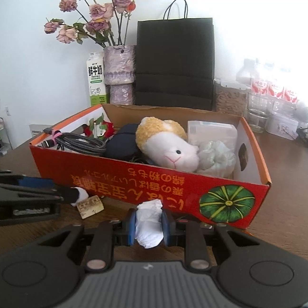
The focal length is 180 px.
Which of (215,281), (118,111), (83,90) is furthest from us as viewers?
(83,90)

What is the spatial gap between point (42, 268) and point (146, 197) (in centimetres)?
16.1

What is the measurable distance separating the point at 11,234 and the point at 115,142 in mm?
232

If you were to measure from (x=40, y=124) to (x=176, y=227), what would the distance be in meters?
1.291

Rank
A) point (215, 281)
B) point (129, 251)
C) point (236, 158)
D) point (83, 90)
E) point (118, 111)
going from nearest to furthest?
point (215, 281)
point (129, 251)
point (236, 158)
point (118, 111)
point (83, 90)

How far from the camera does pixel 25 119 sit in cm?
110.4

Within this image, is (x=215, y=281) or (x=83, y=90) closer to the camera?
(x=215, y=281)

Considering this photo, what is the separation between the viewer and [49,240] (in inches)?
2.54

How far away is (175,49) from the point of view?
482 mm

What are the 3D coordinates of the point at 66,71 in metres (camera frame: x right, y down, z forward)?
(-0.455, -0.452, 0.779)

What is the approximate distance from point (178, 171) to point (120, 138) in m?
0.184

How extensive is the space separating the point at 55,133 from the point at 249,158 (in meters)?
0.296

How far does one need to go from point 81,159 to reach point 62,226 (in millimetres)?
89

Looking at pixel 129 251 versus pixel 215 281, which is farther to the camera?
pixel 129 251

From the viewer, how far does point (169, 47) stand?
19.17 inches

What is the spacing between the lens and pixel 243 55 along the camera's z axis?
49.2 centimetres

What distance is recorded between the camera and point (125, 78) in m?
0.585

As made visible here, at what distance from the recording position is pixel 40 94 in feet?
3.041

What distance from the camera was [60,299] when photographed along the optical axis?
0.101 ft

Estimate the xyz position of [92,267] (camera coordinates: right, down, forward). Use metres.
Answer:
(-0.021, 0.039, 0.049)

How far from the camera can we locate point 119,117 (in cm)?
42.1

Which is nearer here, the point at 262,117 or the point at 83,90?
the point at 262,117

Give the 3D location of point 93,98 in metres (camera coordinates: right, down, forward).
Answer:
(-0.248, -0.237, 0.680)
